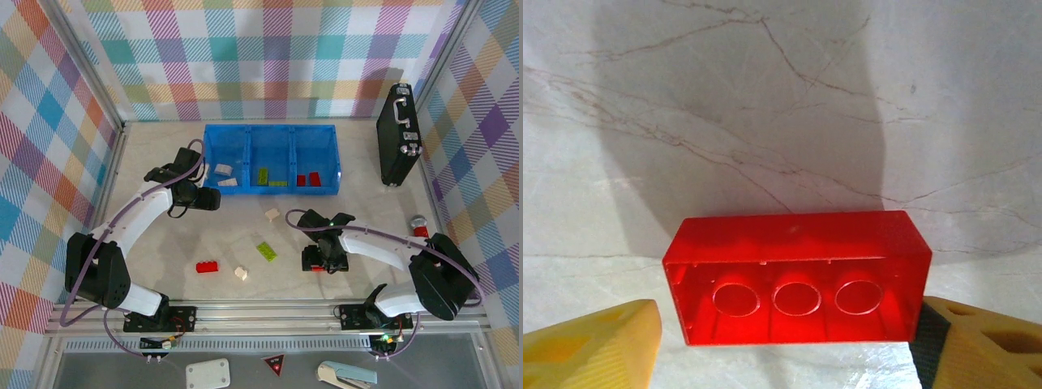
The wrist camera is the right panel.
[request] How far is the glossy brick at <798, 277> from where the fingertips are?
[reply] Looks like 0.019 meters.
